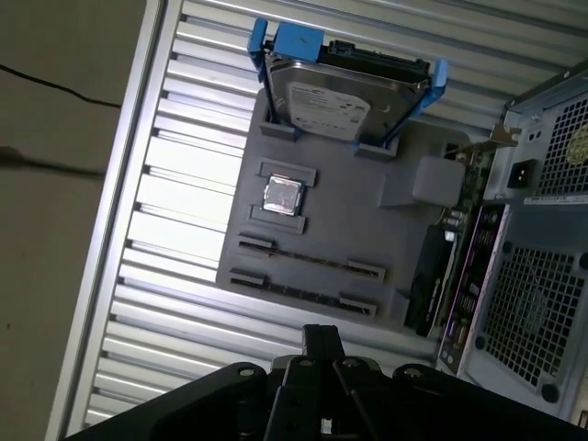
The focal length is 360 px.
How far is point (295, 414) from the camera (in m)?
0.080
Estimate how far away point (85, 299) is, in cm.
37.2
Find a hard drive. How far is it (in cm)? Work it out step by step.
Location: (337, 91)
Edge pixels: (256, 67), (422, 108)
Apparent span = sqrt((422 - 256)**2 + (108 - 67)**2) = 171 px
Actual span ~ 11.0 cm
Depth = focal length * actual span / apparent span = 360 * 11.0 / 171 = 23.2 cm
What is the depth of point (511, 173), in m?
0.340
